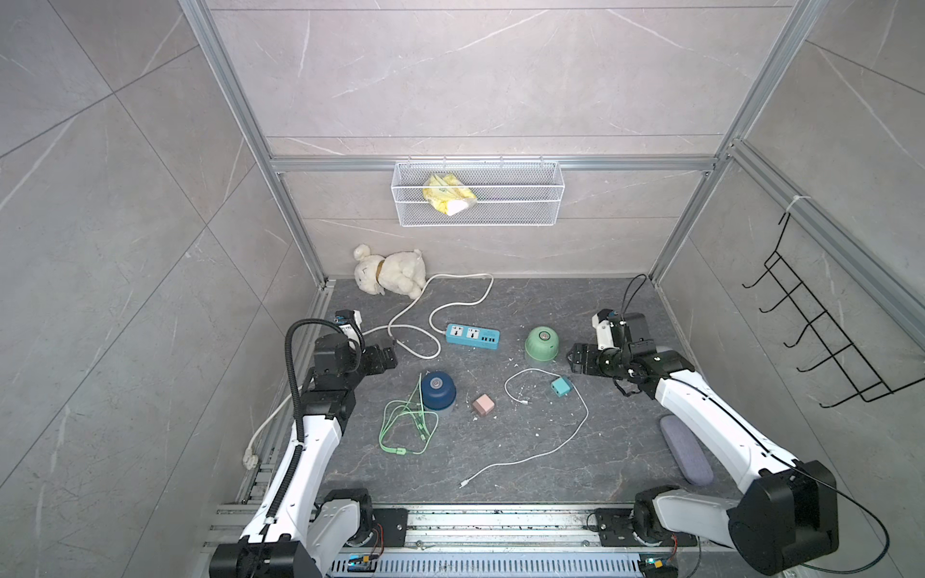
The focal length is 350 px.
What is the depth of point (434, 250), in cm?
118.3
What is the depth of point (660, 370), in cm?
57.0
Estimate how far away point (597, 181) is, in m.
0.99
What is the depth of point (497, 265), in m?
1.24
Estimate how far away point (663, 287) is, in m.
1.27
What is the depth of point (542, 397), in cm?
95.2
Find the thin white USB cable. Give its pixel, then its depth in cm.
(580, 396), 94.5 cm
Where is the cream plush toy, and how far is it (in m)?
(407, 269), 1.112 m
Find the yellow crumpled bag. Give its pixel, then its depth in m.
(447, 193), 0.865 m
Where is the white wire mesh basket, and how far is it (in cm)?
(527, 189), 92.9 cm
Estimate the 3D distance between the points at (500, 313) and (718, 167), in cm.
71.4
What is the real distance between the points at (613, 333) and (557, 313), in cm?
45.3
